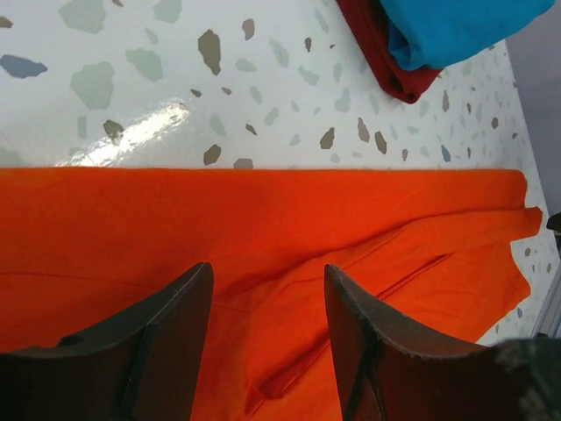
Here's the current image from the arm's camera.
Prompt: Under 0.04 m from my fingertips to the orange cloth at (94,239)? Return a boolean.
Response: false

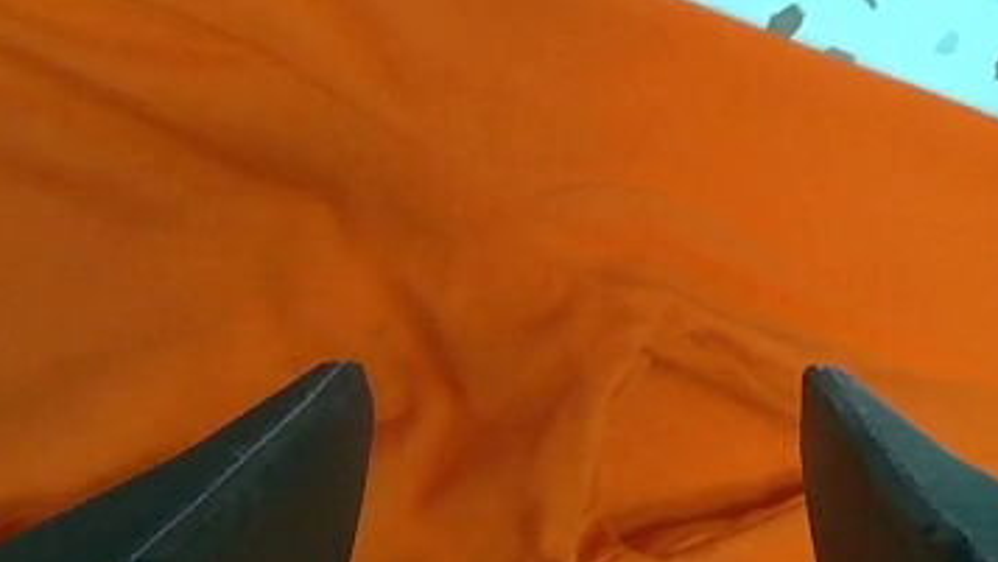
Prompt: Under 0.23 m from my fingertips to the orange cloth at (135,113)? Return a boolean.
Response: true

